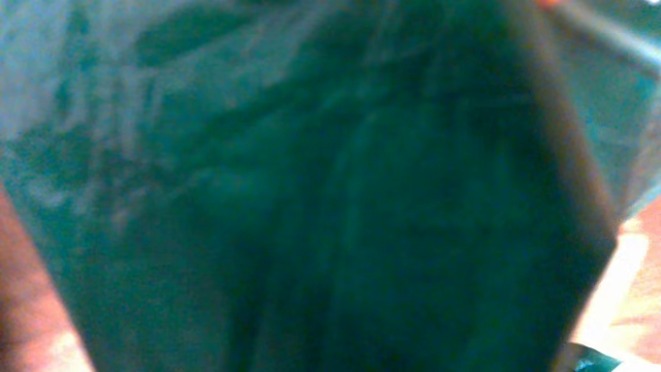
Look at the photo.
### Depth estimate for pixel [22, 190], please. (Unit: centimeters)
24.0 cm

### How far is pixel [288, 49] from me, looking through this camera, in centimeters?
25.2 cm

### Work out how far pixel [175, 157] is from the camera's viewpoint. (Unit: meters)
0.246 m

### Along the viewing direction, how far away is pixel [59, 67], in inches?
9.4 in

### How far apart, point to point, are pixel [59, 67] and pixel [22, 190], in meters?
0.093 m

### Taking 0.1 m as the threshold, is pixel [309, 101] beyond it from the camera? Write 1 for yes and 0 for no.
1

